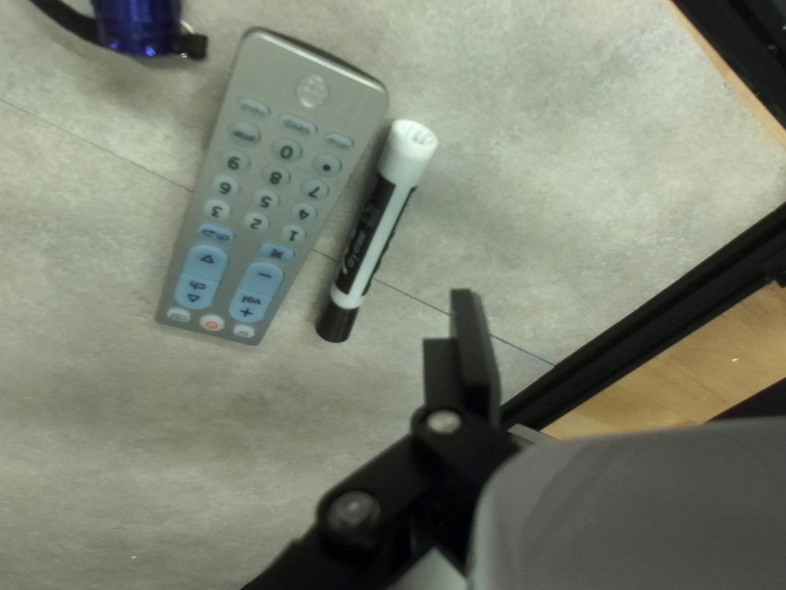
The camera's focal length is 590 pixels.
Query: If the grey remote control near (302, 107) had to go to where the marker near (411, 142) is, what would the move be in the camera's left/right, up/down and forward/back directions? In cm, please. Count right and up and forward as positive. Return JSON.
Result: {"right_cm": 3.4, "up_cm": -0.4, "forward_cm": 2.6}
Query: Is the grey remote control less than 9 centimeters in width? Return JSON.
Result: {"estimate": true}
